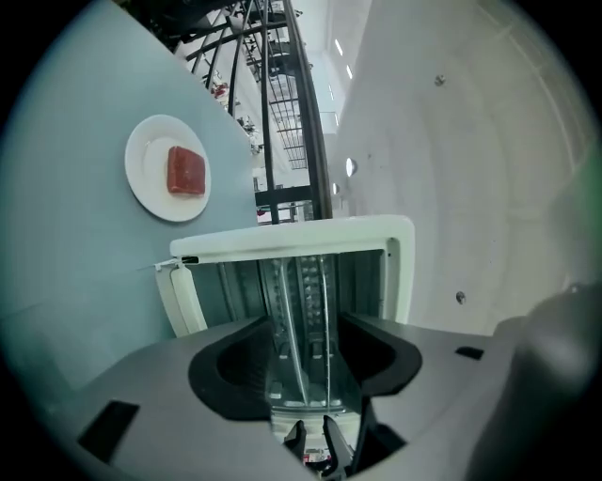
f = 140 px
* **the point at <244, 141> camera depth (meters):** 0.358
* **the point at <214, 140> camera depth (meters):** 0.223
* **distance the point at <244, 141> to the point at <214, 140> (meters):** 0.170
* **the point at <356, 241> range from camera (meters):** 0.114
